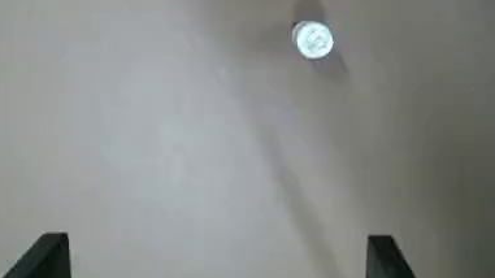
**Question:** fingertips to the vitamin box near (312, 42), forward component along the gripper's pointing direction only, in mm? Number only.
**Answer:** 328

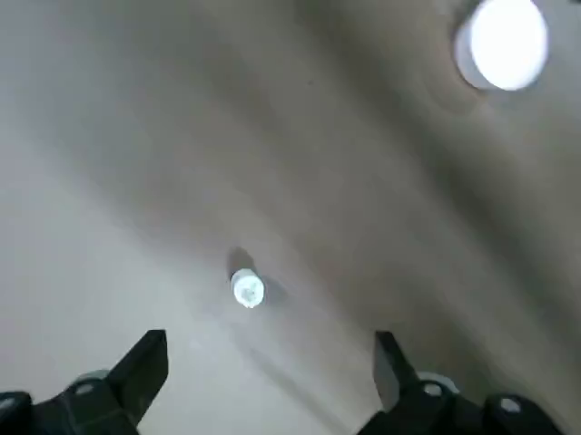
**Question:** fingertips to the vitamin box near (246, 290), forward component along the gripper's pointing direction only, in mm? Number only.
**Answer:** 232

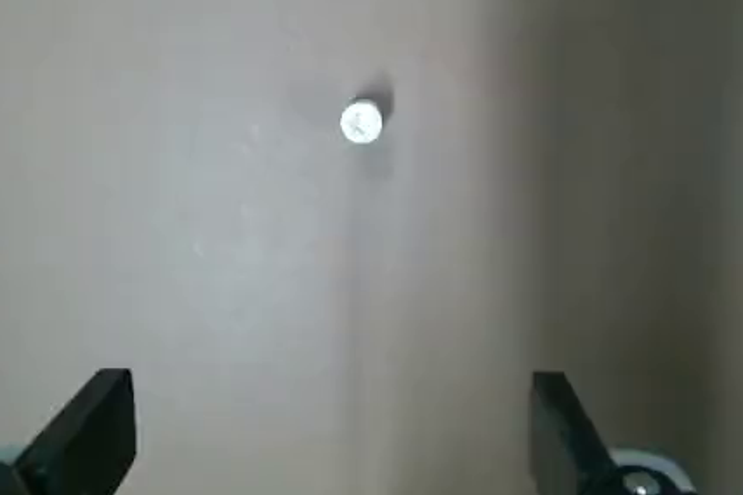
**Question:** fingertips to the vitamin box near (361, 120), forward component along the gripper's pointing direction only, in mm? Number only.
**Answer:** 400

